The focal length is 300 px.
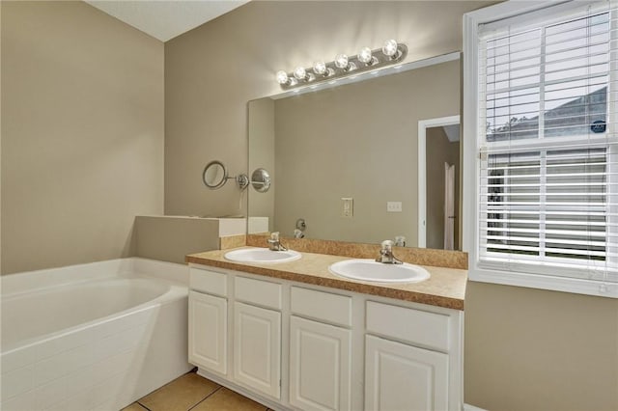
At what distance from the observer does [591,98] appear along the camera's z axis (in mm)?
1366

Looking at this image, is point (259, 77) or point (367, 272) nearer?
point (367, 272)

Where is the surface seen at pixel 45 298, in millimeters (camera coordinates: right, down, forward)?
(-1874, 664, 2152)

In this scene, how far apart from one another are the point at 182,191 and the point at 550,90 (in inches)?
111

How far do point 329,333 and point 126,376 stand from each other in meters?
1.26

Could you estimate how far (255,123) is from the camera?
2.44 m

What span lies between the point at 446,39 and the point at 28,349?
8.54 feet

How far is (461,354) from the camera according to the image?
1155 mm

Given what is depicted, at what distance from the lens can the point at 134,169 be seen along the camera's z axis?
280 centimetres

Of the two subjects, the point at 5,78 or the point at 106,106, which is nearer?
the point at 5,78

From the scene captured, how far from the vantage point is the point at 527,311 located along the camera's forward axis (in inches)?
57.9

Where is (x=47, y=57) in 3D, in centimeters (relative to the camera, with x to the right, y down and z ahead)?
(-193, -110, 223)

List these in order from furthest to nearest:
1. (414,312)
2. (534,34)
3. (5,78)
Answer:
1. (5,78)
2. (534,34)
3. (414,312)

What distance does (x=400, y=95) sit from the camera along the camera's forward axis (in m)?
1.81

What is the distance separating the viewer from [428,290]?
122cm

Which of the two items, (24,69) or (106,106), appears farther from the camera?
(106,106)

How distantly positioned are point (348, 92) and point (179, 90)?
1.81 meters

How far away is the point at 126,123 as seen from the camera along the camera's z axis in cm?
273

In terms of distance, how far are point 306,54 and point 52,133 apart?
6.50ft

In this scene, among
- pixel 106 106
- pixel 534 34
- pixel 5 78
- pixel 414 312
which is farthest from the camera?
pixel 106 106

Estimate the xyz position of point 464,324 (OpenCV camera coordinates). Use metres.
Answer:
(0.84, 0.64, 1.62)

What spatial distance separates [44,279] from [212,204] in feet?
4.30

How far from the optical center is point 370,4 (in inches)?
74.9
